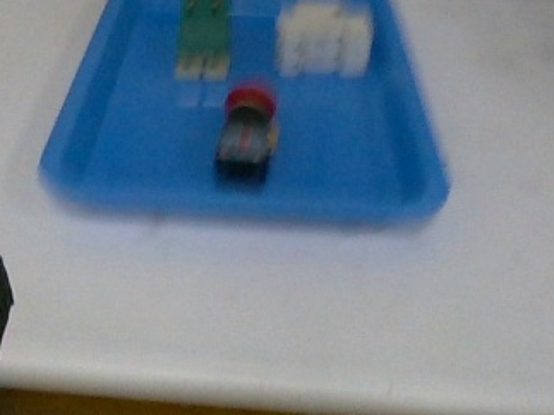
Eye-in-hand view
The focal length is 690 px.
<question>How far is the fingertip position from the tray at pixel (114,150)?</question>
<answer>40.3 cm.</answer>
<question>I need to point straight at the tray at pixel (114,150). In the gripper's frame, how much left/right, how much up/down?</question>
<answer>Left by 8.0 cm / down by 19.5 cm.</answer>
